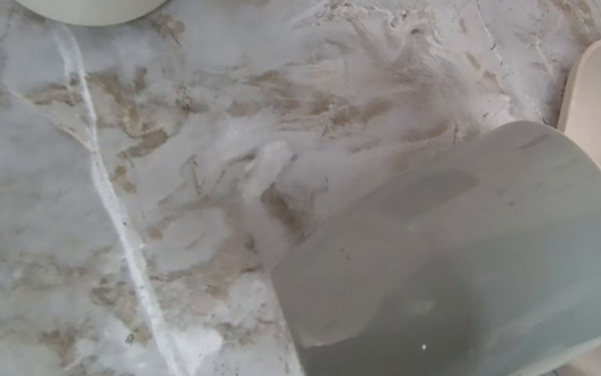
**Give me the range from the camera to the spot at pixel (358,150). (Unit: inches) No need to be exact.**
8 in

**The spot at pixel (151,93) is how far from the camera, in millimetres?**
186 mm

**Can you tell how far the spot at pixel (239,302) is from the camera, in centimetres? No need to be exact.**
18 cm

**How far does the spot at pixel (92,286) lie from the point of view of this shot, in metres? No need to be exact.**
0.17 m

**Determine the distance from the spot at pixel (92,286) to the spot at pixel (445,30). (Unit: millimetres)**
193 mm

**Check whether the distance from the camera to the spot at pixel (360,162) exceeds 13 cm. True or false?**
true

